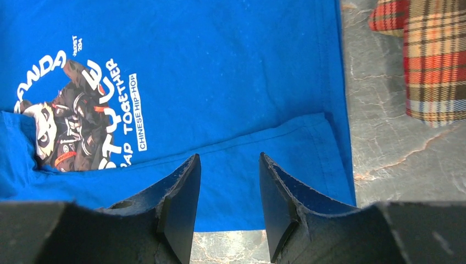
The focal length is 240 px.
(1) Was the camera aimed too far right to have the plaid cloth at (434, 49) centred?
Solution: no
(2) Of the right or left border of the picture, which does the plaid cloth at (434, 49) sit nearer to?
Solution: right
